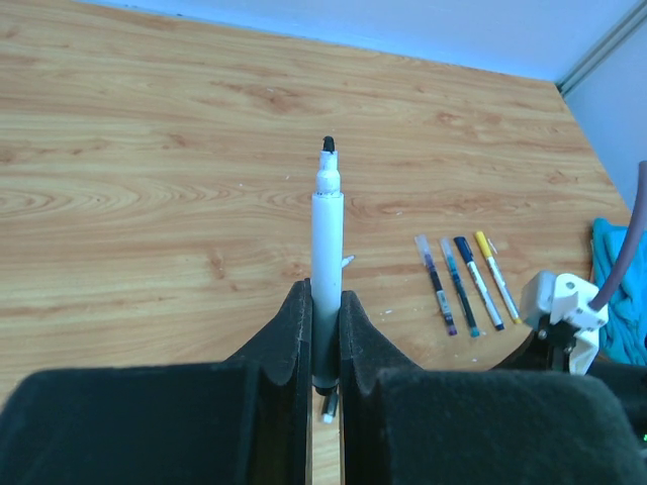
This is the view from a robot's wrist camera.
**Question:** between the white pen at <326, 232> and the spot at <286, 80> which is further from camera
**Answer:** the spot at <286, 80>

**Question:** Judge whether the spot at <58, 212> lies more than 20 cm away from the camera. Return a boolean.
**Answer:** true

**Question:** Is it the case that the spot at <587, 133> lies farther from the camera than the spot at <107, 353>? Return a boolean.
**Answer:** true

